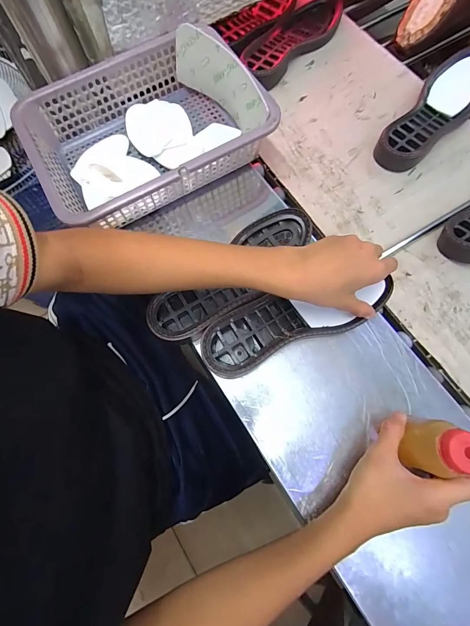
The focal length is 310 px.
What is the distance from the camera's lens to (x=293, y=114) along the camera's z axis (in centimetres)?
54.4

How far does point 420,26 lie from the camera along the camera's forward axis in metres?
0.547

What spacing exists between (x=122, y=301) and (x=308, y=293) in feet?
1.048

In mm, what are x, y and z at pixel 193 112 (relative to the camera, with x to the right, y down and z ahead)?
(-71, -339, 515)

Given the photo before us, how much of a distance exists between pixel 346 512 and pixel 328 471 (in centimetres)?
5.5

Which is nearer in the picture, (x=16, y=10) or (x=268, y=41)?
(x=16, y=10)

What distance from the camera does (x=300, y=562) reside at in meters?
0.304

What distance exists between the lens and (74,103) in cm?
45.7

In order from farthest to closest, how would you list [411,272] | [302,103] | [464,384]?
[302,103]
[411,272]
[464,384]

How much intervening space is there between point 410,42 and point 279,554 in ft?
2.644

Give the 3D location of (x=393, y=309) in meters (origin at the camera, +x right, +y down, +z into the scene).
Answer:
(0.222, -0.005, 0.447)

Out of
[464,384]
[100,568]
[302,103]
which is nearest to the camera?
[100,568]

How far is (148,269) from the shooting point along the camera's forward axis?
306mm

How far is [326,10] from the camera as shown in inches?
22.90

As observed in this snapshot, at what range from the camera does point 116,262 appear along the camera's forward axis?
0.979 ft

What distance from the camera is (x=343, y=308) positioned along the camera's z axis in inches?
14.01

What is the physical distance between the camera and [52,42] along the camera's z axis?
1.401 ft

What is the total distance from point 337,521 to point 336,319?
216 mm

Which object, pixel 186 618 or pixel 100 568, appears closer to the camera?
pixel 100 568

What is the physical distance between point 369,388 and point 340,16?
0.679 meters

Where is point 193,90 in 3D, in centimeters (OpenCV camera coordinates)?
(-7.1, -37.9, 51.7)

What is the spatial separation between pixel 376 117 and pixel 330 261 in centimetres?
39.1

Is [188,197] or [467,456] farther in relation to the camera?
[188,197]
